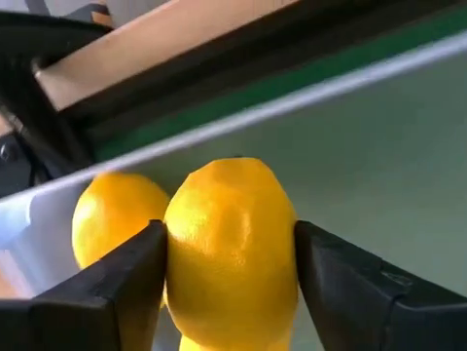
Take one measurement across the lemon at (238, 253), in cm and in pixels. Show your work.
True size ≈ 3.8 cm
Endpoints: (168, 255), (293, 253)
Apparent size = √((293 − 168)² + (255 − 253)²) = 125 px
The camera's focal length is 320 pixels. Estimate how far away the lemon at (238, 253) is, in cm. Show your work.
Depth = focal length × true size ÷ apparent size = 320 × 3.8 ÷ 125 = 9.7 cm
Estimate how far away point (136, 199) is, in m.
0.142
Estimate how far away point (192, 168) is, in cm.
16.0
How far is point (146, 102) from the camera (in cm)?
15.4
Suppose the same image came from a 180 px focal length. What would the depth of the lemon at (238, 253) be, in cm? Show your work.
Depth = focal length × true size ÷ apparent size = 180 × 3.8 ÷ 125 = 5.5 cm
